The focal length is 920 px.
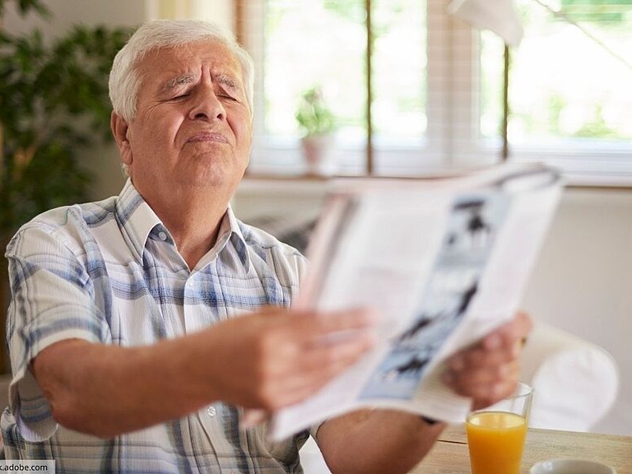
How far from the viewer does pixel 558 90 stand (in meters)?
3.37

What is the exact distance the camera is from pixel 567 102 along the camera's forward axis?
3362 mm

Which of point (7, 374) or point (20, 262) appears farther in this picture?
point (7, 374)

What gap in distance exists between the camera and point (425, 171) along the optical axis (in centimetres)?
356

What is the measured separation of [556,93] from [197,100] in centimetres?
218

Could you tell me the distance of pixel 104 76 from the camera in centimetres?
327

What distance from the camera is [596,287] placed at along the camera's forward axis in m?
3.32

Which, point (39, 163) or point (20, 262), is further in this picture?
point (39, 163)

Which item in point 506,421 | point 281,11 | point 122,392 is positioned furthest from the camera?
point 281,11

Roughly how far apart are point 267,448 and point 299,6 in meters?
2.55

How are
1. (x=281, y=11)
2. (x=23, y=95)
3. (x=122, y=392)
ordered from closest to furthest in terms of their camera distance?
(x=122, y=392)
(x=23, y=95)
(x=281, y=11)

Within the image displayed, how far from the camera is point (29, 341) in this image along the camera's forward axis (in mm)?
1123

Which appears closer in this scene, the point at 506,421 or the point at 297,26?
the point at 506,421

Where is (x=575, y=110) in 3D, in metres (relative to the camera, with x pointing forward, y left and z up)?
(3.36, -0.95, 0.46)

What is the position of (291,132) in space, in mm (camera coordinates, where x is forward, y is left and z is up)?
(3771, 100, 430)

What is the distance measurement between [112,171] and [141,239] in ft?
7.27

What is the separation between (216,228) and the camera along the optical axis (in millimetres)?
1536

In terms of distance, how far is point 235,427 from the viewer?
4.63ft

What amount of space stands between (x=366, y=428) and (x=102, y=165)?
2.50 m

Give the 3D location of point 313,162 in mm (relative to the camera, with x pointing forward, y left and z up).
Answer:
(3605, 8, 292)

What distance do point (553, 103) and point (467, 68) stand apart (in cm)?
34

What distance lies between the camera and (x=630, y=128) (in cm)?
330

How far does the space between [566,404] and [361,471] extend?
4.36ft
